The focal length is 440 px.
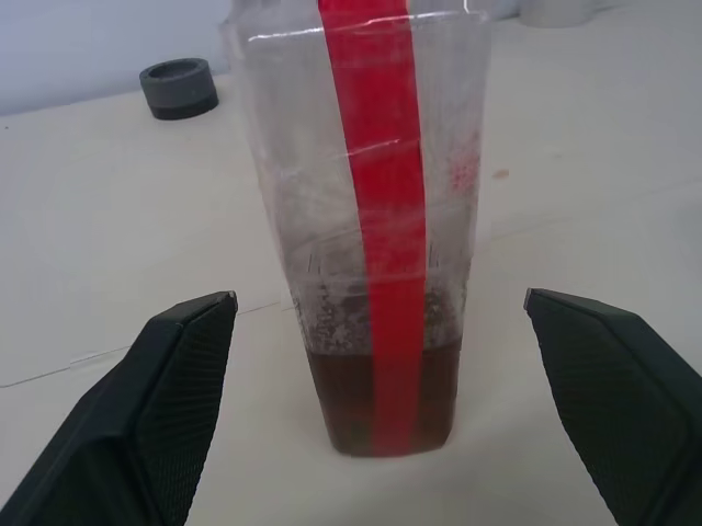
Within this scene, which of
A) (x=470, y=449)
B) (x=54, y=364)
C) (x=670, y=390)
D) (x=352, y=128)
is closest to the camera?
(x=670, y=390)

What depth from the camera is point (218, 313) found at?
3.63 inches

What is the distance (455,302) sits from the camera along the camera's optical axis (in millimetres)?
128

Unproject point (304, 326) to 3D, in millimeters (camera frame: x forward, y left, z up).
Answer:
(112, 12, -15)

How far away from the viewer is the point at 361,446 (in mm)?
133

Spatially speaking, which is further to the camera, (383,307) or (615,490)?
(383,307)

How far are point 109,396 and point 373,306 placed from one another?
0.06m

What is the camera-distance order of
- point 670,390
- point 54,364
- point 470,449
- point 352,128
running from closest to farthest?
1. point 670,390
2. point 352,128
3. point 470,449
4. point 54,364

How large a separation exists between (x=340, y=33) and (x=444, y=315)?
0.230 ft

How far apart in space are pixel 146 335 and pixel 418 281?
0.186 feet

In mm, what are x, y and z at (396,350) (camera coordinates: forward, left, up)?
(109, -12, -21)

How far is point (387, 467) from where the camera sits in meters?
0.13

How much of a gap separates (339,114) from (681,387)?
71 mm

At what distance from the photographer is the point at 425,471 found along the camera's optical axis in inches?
5.15

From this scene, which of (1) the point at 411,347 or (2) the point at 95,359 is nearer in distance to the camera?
(1) the point at 411,347

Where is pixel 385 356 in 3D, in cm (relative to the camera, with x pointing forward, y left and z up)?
(11.1, -0.9, -2.3)

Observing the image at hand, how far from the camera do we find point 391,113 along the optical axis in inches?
3.21

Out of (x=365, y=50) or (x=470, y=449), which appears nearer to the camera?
(x=365, y=50)

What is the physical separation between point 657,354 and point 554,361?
25 mm

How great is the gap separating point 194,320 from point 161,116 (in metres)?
0.37

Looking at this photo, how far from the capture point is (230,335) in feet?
0.33

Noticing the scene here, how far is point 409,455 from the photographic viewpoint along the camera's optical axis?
0.14 m

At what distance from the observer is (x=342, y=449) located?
135 millimetres
